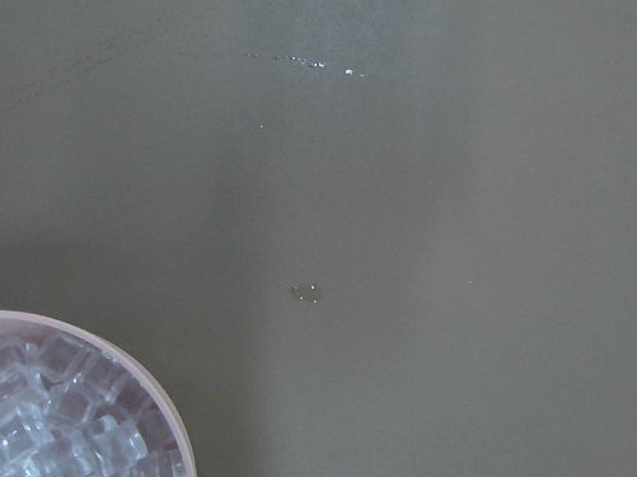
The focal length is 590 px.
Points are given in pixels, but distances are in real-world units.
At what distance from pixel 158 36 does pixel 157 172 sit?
3.66 inches

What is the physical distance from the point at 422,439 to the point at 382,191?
16.5 cm

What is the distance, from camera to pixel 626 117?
0.40m

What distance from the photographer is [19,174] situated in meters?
0.39

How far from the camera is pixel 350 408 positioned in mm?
380

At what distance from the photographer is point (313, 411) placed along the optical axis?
38.0 cm

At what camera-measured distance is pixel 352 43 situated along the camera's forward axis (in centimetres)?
40.4

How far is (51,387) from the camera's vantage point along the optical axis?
1.061 ft

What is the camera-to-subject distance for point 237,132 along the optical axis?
0.40m

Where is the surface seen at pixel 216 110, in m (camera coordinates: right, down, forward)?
(-0.068, -0.086, 0.399)

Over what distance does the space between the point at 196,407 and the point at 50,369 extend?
0.311 ft

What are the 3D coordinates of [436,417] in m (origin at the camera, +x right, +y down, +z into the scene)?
(0.077, 0.117, 0.380)

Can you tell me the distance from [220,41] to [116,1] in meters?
0.07

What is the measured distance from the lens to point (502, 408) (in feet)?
1.25

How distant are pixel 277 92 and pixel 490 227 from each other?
170mm

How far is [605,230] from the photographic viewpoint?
0.39 metres

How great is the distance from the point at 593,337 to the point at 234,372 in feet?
0.79

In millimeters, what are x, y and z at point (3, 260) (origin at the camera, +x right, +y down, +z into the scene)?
(-203, 14, 389)
